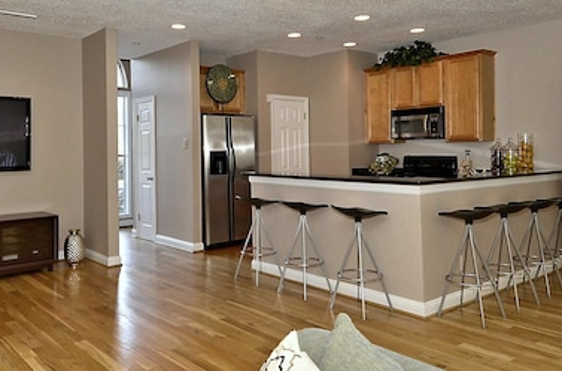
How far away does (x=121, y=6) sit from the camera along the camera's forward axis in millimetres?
4654

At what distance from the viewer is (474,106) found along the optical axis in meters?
6.26

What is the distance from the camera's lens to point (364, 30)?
19.9ft

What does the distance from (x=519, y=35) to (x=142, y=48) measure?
4617 mm

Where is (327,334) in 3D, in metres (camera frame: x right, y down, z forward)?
(0.14, 0.46, 1.70)

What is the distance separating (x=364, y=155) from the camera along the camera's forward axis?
7571mm

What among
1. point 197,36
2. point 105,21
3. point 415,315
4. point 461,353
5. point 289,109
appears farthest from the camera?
point 289,109

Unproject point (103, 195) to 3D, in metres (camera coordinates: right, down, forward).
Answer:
(-1.97, 0.11, 5.70)

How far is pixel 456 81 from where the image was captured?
6.40 meters

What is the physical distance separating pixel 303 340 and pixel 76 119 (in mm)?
5155

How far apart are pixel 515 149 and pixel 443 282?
2.50m

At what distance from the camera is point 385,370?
4.22ft

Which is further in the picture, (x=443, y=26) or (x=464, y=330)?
(x=443, y=26)

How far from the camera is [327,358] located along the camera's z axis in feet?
4.62

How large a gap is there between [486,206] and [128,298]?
3.24 meters

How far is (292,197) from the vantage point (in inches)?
202

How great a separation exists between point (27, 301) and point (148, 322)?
50.2 inches

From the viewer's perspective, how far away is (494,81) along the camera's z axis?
250 inches

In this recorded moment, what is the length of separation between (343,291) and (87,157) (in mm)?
3356

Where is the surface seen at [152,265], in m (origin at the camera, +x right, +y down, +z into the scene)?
(-1.42, 0.88, 5.78)

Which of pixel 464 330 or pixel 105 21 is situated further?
pixel 105 21

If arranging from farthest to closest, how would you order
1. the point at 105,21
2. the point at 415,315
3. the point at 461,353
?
the point at 105,21
the point at 415,315
the point at 461,353

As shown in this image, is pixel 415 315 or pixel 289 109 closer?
pixel 415 315
